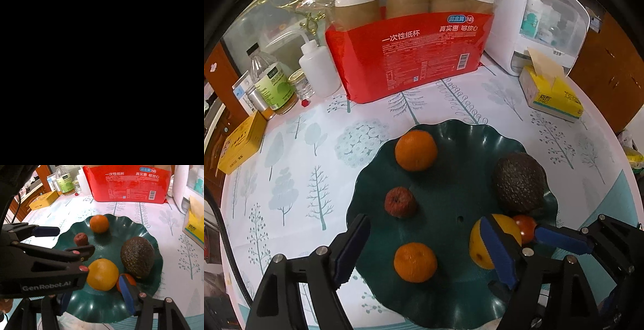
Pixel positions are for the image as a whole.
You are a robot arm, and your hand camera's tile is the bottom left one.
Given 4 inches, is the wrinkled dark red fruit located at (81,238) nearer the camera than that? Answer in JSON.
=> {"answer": false}
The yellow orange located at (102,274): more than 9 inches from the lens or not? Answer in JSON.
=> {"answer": false}
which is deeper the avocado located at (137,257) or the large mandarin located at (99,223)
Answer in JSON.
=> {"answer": "large mandarin"}
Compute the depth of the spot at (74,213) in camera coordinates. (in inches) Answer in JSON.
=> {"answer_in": 12.4}
